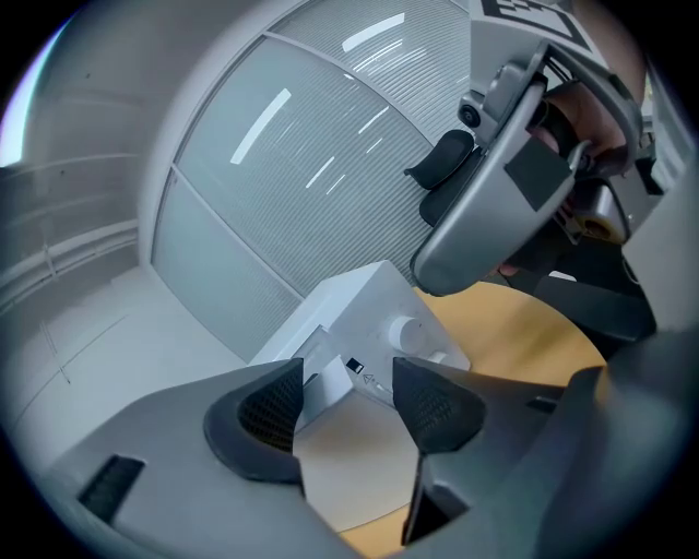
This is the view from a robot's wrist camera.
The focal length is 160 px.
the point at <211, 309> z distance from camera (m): 1.151
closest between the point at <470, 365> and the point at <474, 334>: point at <470, 365>
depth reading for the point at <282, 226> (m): 0.852
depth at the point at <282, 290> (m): 1.001
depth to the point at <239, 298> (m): 1.066
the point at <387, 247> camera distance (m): 0.839
